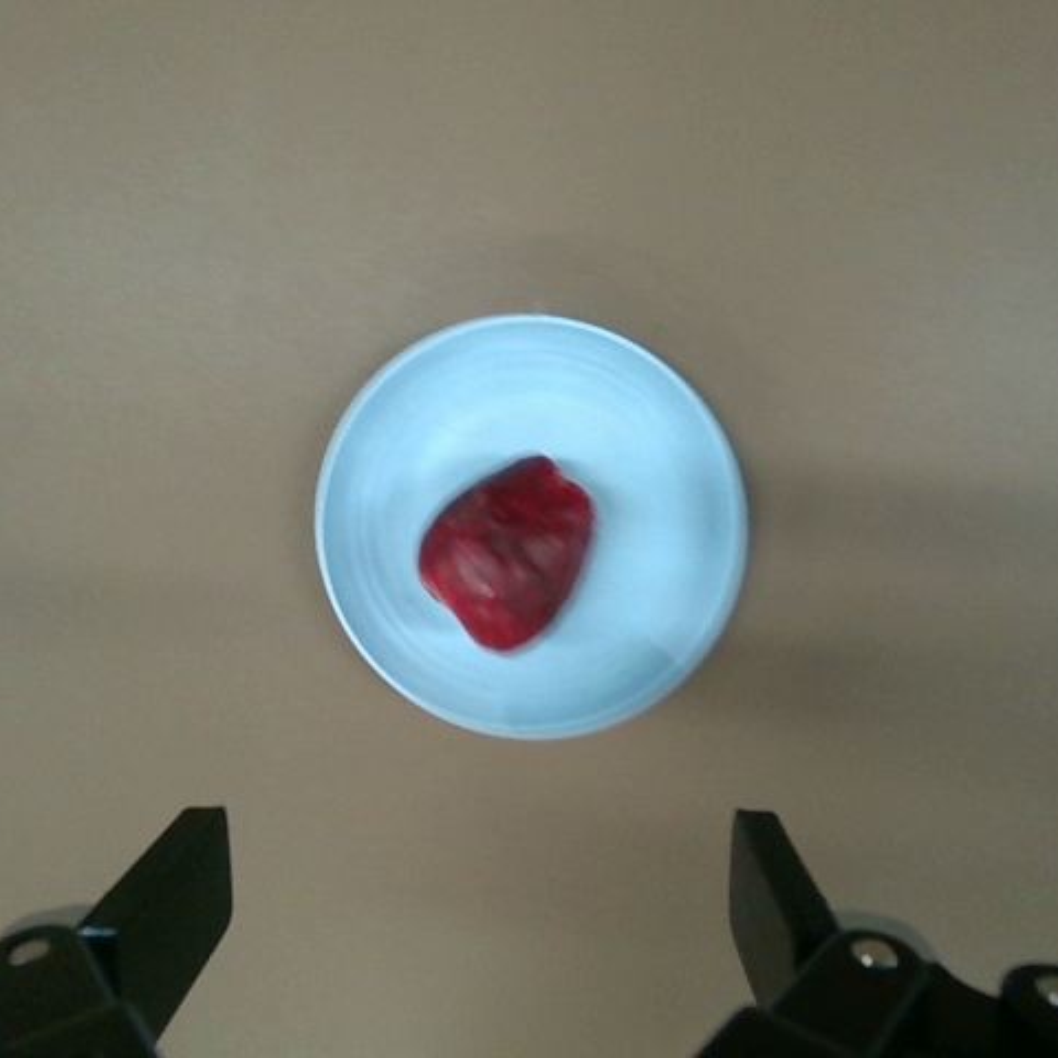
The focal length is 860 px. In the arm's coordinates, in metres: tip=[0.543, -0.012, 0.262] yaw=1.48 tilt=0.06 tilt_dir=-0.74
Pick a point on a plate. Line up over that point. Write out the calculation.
Plate: at (494, 391)
Where the gripper would land: (525, 626)
Error right in the image ≈ -0.016 m
Error up in the image ≈ 0.099 m
Image right, in the arm's axes = (cos(yaw), sin(yaw)) = (cos(1.48), sin(1.48)) = (0.091, 0.996)
Image up, in the arm's axes = (-sin(yaw), cos(yaw)) = (-0.996, 0.091)
Move = error right · image right + error up · image up = -0.016 · (0.091, 0.996) + 0.099 · (-0.996, 0.091) = (-0.100, -0.007) m
Goal = tip + move = (0.543, -0.012) + (-0.100, -0.007) = (0.443, -0.019) m
Distance to move = √((-0.100)² + (-0.007)²) = 0.100 m
Lined up already (within 0.02 m)? 0.100 ≥ 0.02, so no
